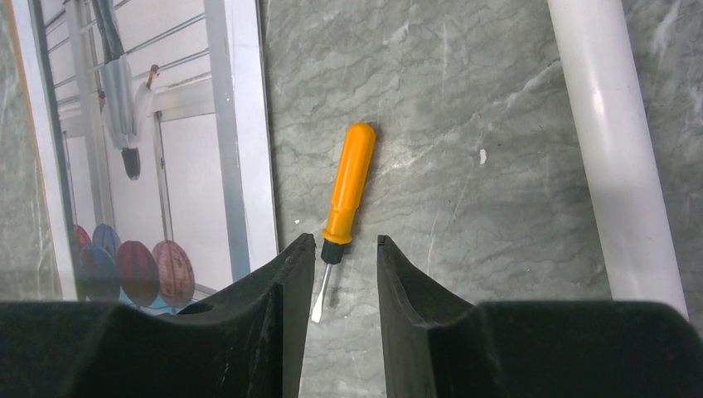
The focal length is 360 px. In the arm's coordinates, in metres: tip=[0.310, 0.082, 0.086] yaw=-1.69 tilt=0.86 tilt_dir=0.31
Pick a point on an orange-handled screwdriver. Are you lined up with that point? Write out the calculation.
Orange-handled screwdriver: pixel (360, 141)
Going straight down, the gripper lands at: (405, 216)
Offset right in the image ≈ -0.022 m
Offset up in the image ≈ 0.044 m
Image right, in the arm's axes = (cos(yaw), sin(yaw)) = (cos(-1.69), sin(-1.69)) = (-0.119, -0.993)
Image up, in the arm's axes = (-sin(yaw), cos(yaw)) = (0.993, -0.119)
Move = offset right * image right + offset up * image up = -0.022 * (-0.119, -0.993) + 0.044 * (0.993, -0.119) = (0.046, 0.017) m
Goal = tip + move = (0.310, 0.082) + (0.046, 0.017) = (0.356, 0.099) m
Distance to move = sqrt(0.046^2 + 0.017^2) = 0.049 m
Lined up (within 0.02 m)? 0.049 >= 0.02, so no
